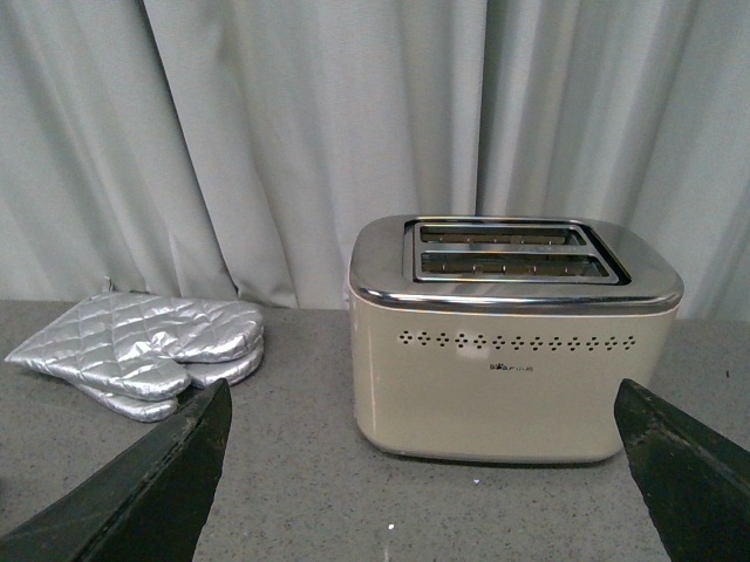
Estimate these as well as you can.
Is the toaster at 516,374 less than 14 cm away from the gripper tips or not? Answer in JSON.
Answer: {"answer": false}
